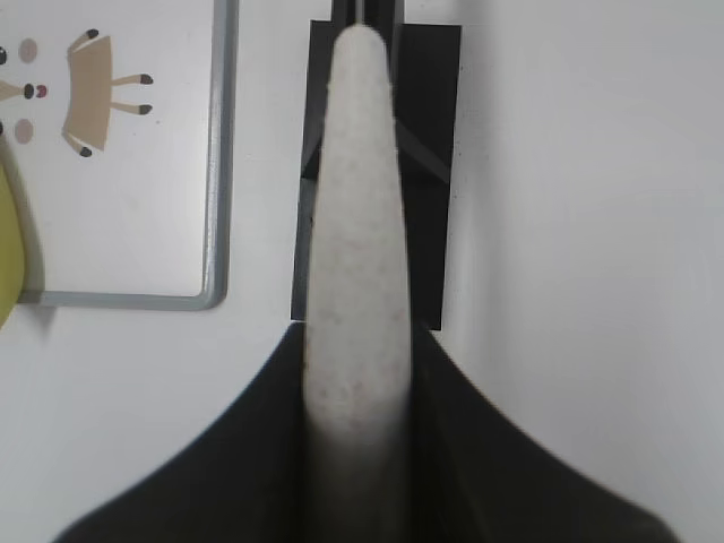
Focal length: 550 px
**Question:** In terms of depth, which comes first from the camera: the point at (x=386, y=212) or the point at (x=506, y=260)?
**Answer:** the point at (x=386, y=212)

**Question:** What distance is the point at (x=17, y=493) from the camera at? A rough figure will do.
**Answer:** Approximately 31 cm.

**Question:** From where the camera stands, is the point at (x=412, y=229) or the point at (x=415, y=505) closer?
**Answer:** The nearer one is the point at (x=415, y=505).

